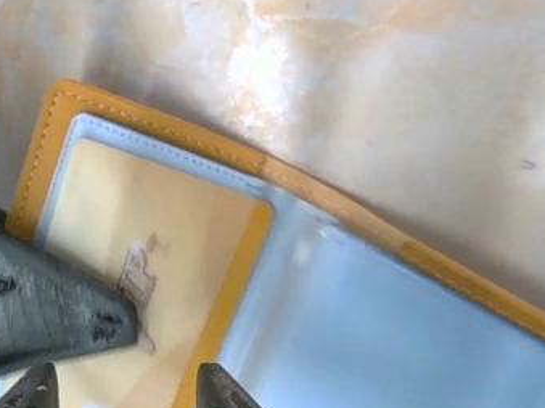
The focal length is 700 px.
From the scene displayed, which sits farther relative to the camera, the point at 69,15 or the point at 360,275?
the point at 69,15

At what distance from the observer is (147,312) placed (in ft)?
0.616

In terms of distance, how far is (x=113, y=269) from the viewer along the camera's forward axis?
188mm

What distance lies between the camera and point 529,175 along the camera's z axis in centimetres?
15.6

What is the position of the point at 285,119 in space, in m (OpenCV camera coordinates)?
(0.002, -0.020, 0.177)

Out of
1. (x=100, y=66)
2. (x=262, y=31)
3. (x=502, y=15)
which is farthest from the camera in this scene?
(x=100, y=66)

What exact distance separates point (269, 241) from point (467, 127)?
52 mm

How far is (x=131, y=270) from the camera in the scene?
18.7cm

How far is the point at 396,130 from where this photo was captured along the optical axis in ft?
0.546

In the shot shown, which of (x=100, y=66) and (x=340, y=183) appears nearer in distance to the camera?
(x=340, y=183)

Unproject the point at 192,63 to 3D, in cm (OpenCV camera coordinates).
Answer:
(-2.2, -3.7, 18.7)

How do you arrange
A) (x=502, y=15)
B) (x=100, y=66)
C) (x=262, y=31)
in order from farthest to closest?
(x=100, y=66), (x=262, y=31), (x=502, y=15)

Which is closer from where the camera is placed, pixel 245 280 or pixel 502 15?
pixel 502 15

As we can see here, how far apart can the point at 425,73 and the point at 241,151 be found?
0.150 feet

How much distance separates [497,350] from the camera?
0.500 feet

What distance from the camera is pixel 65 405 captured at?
0.194 metres

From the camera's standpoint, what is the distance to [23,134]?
21.6cm

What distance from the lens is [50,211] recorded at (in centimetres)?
19.0

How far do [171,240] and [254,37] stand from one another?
55mm

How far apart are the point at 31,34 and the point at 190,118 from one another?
0.063m

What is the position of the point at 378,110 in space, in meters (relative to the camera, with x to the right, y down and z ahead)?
(0.023, -0.021, 0.168)

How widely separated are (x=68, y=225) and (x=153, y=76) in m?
0.047
